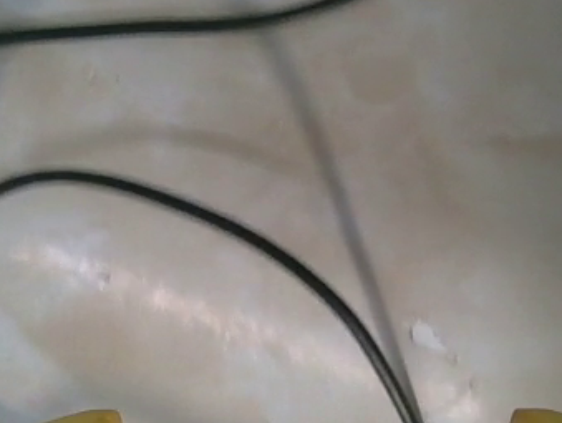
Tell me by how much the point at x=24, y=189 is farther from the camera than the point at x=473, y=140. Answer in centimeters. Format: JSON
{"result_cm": 2.1}
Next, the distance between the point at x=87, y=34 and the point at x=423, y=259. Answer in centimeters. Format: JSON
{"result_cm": 8.4}
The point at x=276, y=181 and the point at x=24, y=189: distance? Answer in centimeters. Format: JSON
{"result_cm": 5.8}
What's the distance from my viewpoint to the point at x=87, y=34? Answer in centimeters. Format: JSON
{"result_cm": 13.7}
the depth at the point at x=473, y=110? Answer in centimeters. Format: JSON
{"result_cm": 12.6}
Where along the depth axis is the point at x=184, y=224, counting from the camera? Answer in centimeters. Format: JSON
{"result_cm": 14.3}
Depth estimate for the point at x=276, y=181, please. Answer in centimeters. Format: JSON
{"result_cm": 13.7}
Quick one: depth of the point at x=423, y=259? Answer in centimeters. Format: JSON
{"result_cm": 13.5}
